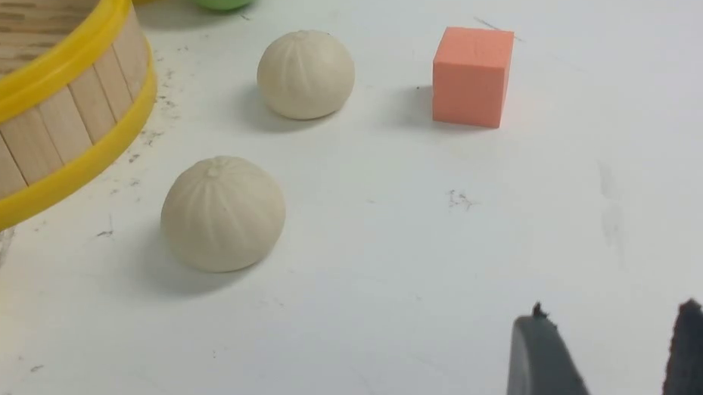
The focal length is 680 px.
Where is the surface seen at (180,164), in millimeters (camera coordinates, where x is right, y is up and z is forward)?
(-87, 17, 346)

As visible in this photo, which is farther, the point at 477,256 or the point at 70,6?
the point at 70,6

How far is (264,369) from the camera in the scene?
0.840 feet

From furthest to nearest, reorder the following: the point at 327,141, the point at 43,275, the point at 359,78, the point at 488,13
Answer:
the point at 488,13 → the point at 359,78 → the point at 327,141 → the point at 43,275

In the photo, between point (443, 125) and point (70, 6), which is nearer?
point (443, 125)

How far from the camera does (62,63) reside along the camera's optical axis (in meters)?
0.305

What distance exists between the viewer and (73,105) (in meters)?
0.317

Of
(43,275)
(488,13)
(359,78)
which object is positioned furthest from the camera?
(488,13)

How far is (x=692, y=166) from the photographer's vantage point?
317mm

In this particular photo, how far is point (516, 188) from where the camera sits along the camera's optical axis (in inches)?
12.41

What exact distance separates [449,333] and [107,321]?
13.7 cm

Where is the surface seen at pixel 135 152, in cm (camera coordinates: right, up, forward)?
(-11.3, 2.3, 35.6)

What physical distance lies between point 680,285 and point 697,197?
0.053m

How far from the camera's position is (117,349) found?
0.878ft

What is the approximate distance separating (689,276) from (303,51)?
0.202 metres

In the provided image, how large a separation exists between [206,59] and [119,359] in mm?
210

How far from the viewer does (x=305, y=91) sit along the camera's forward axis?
0.346m

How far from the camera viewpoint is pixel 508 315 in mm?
266

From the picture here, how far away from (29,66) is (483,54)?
0.207 metres

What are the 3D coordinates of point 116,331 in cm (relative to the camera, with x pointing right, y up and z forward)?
(-9.4, -5.4, 27.4)

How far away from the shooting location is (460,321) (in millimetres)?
266

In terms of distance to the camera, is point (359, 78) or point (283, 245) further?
point (359, 78)

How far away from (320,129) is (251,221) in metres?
0.096
